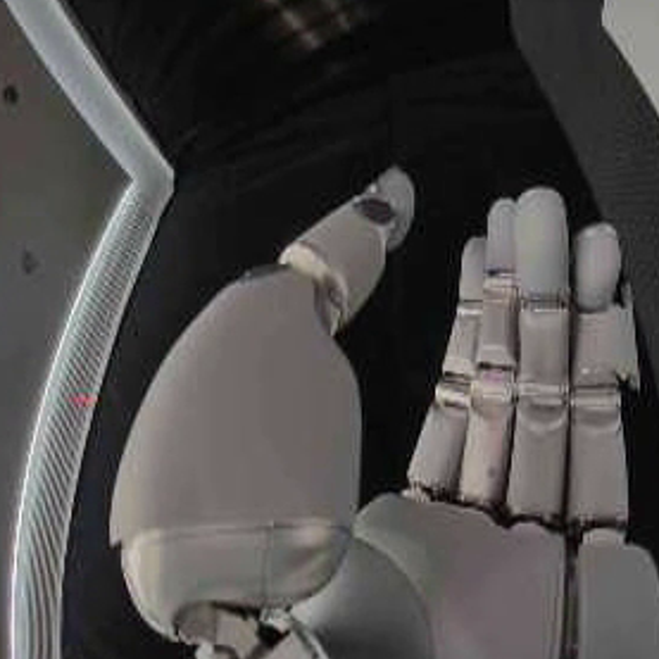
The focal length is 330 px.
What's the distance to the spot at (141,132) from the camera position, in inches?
55.2 in
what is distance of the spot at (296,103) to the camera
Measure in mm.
1331 mm
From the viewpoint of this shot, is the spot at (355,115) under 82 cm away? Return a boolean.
false
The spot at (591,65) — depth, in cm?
23.6 cm
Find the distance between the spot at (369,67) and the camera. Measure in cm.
115.7 cm
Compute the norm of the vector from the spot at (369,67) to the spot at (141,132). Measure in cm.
113.2 cm
